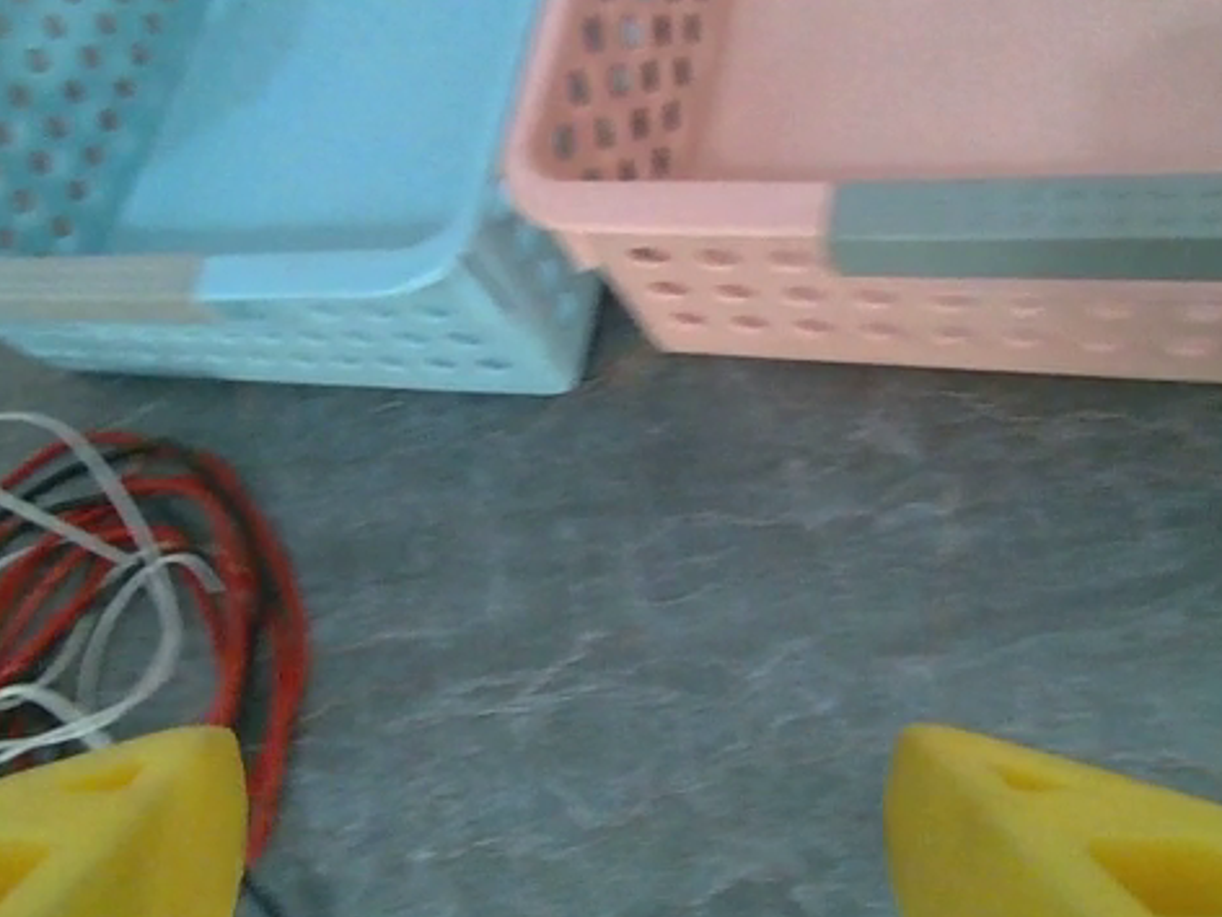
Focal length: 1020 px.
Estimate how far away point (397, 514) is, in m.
0.27
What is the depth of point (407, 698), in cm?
24.9
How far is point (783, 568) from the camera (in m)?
0.23
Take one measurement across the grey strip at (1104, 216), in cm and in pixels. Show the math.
Physical size ≈ 1.5 cm
Edges: (1104, 180), (1104, 278)
Size in pixels = 278 − 180 = 98 px
